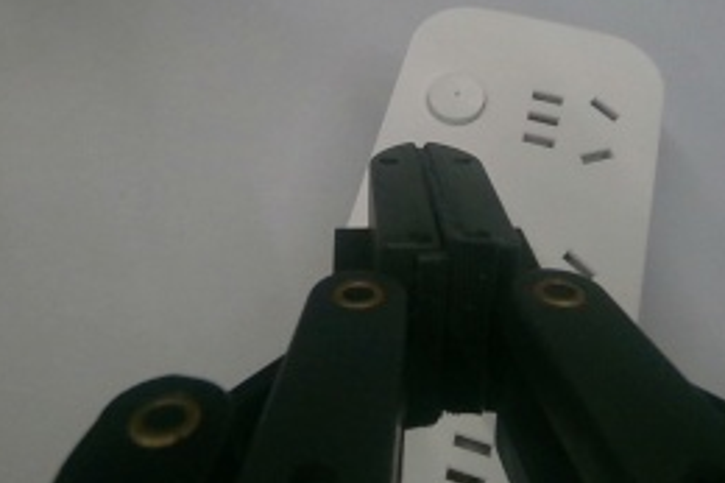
Looking at the picture, what's the actual width of the round button at [455, 93]?
Answer:
approx. 1.4 cm
How far is the round button at [455, 93] away from the power strip at [528, 93]?
Answer:
approx. 1.9 cm
From where this photo was taken, how far away is the round button at [455, 93]?
Answer:
approx. 15.7 cm
